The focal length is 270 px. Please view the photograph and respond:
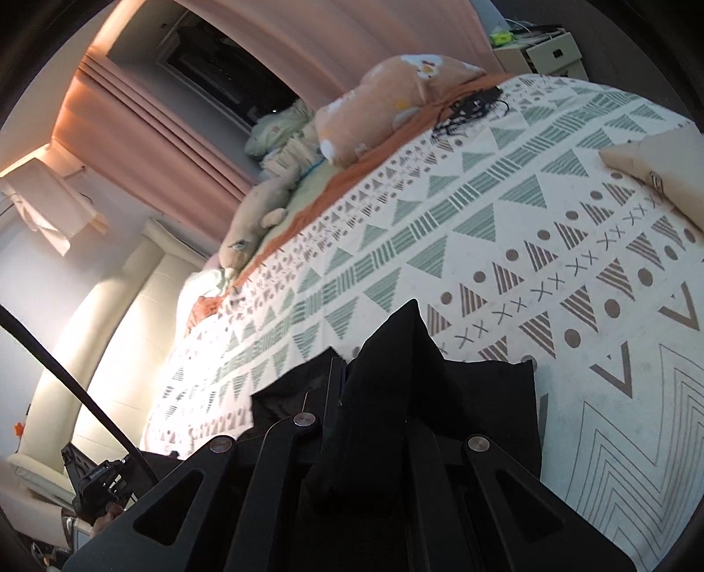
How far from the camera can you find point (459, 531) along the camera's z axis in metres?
0.042

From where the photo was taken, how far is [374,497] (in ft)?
0.205
